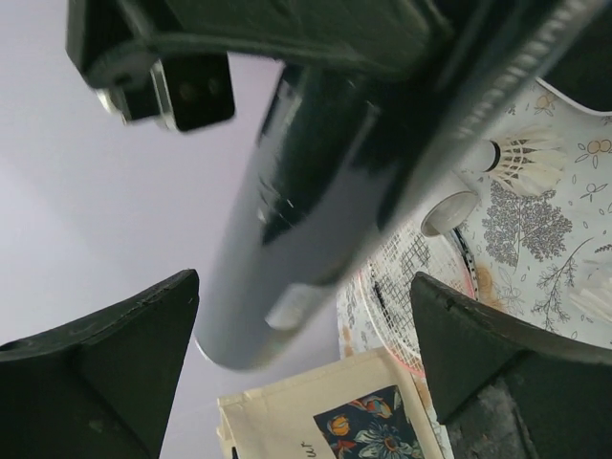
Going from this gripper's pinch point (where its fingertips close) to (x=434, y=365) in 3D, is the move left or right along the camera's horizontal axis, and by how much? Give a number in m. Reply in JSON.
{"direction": "right", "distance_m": 0.043}

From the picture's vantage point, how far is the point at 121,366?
90 mm

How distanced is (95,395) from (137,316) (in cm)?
2.3

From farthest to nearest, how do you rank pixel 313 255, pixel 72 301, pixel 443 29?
pixel 72 301 → pixel 313 255 → pixel 443 29

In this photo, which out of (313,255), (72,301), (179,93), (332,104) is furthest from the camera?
(72,301)

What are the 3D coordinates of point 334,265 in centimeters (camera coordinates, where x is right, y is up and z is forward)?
(1.0, -1.2, 14.4)

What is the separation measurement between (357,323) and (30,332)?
19.93 inches

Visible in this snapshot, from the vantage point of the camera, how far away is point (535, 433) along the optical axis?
6.8 centimetres

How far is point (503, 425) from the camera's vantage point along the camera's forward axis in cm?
7.8

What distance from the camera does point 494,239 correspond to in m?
0.379

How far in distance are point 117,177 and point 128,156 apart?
1.51 inches

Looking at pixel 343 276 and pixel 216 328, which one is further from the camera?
pixel 216 328

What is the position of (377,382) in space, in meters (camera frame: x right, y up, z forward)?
(0.095, -0.204, 0.507)

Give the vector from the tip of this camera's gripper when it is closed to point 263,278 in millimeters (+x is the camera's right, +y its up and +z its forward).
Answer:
(-17, 0, 11)

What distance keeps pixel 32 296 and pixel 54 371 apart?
593 millimetres

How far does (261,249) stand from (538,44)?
110mm

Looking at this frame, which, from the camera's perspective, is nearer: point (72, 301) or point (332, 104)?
point (332, 104)

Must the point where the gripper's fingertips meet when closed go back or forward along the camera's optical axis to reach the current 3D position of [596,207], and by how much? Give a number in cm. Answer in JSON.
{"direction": "forward", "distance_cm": 14.0}

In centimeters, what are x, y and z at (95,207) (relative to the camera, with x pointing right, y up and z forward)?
(-32.8, 4.0, 57.2)

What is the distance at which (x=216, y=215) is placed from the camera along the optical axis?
2.122 feet

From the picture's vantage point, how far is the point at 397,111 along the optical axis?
9.3cm

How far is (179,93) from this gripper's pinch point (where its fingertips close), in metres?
0.120

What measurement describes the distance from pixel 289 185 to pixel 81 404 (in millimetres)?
81

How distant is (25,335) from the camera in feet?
1.752

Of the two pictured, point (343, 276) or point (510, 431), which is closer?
point (510, 431)

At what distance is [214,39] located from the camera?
0.098 m

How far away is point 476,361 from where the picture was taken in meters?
0.091
